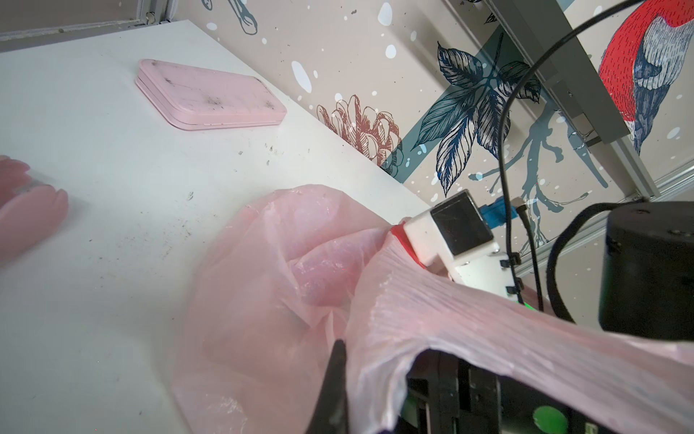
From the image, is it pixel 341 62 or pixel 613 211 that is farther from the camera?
pixel 341 62

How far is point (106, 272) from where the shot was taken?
17.6 centimetres

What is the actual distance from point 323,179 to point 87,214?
0.30 metres

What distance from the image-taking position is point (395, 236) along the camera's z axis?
162 mm

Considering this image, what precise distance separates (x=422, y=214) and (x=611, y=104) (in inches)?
19.84

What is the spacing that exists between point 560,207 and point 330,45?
0.80 m

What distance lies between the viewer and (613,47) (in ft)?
1.68

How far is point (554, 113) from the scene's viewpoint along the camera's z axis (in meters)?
0.60

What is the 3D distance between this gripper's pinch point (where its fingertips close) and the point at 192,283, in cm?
17.2

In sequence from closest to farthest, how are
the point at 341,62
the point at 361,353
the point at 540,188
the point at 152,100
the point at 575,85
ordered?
the point at 361,353 < the point at 152,100 < the point at 575,85 < the point at 341,62 < the point at 540,188

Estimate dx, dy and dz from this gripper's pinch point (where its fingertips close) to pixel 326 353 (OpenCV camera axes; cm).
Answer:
(-1.3, 4.6, 8.5)

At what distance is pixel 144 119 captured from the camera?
273 millimetres

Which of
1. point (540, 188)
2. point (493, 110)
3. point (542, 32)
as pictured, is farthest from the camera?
point (540, 188)

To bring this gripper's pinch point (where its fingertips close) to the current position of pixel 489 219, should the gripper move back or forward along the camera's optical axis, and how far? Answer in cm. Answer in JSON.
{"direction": "forward", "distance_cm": 5.3}

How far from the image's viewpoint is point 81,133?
221mm

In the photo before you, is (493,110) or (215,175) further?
(493,110)

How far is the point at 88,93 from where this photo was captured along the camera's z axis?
24.8 cm

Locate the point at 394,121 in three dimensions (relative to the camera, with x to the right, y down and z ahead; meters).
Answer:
(0.123, -0.210, 0.609)

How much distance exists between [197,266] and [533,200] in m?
0.89

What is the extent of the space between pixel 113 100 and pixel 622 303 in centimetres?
43.7

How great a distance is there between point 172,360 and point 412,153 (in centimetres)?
62.6

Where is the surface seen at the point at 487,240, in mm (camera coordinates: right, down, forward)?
(82, 16, 141)

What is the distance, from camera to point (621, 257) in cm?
11.5

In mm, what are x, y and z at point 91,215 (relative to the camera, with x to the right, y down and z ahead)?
(-199, 3, 190)

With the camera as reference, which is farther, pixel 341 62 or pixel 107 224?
pixel 341 62

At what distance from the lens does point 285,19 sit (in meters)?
0.49

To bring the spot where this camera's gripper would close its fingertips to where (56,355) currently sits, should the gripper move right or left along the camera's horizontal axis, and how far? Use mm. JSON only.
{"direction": "left", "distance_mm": 166}
